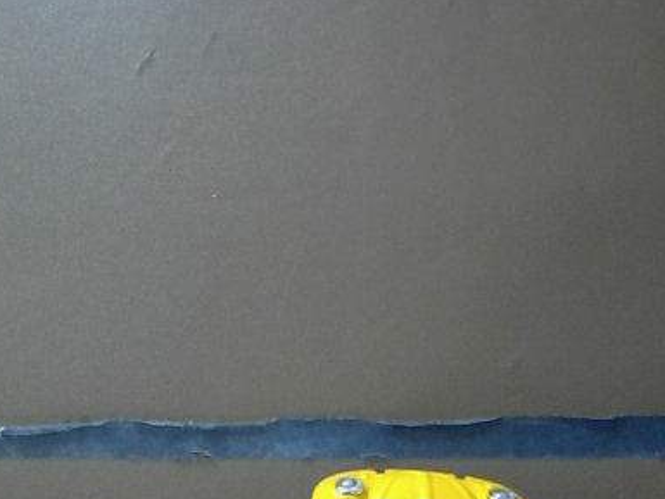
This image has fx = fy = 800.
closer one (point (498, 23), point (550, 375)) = point (550, 375)
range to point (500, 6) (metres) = 0.240
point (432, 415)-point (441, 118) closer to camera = point (432, 415)
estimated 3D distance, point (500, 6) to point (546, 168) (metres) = 0.056
